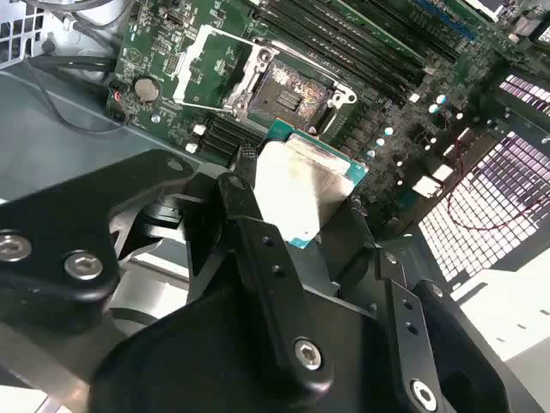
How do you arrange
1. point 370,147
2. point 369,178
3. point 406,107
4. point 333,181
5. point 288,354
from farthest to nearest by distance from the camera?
1. point 369,178
2. point 370,147
3. point 406,107
4. point 333,181
5. point 288,354

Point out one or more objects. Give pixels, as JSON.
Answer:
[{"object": "cover", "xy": [191, 65]}]

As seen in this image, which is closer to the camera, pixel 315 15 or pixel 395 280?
pixel 395 280

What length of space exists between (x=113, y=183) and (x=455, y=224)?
0.281 metres

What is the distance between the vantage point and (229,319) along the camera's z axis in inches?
2.78

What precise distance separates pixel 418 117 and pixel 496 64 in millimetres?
70

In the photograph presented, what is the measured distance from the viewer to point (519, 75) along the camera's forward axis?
0.848ft

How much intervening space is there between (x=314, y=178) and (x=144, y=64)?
22.1 centimetres

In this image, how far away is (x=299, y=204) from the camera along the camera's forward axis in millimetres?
144

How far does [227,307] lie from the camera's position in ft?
0.238

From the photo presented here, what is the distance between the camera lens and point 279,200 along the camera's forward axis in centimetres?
14.1

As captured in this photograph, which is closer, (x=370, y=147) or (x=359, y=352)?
(x=359, y=352)

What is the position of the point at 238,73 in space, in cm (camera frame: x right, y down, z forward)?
(-3.0, -11.1, 28.9)

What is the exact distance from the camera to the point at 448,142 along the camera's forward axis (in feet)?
1.016

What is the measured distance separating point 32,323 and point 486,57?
0.337 meters

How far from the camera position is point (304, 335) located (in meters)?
0.065

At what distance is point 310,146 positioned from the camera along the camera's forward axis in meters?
0.138

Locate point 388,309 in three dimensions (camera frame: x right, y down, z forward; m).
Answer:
(0.029, 0.027, 0.087)
